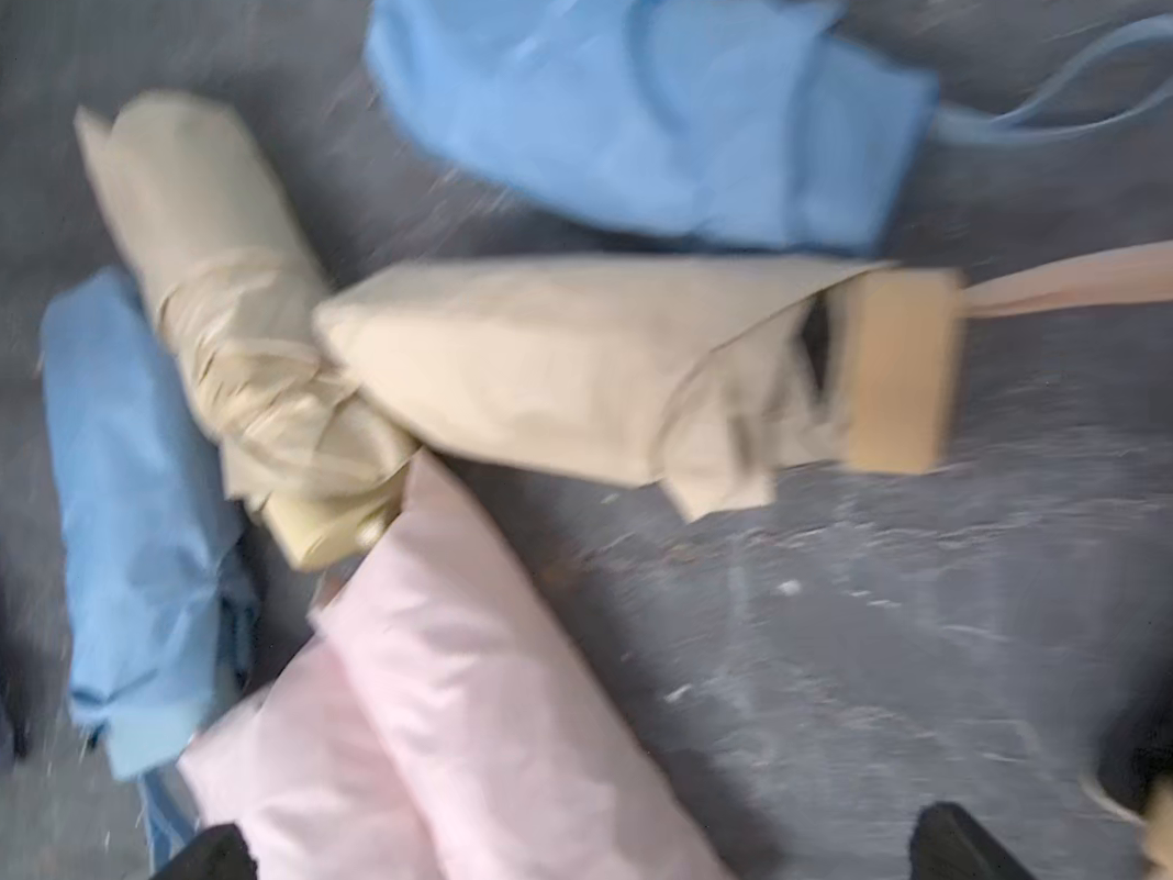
From this photo, how wide is the beige umbrella near column 215, row 248? -> approximately 0.060 meters
Along the viewing direction, how far away is the beige umbrella near column 215, row 248? -> approximately 0.265 meters
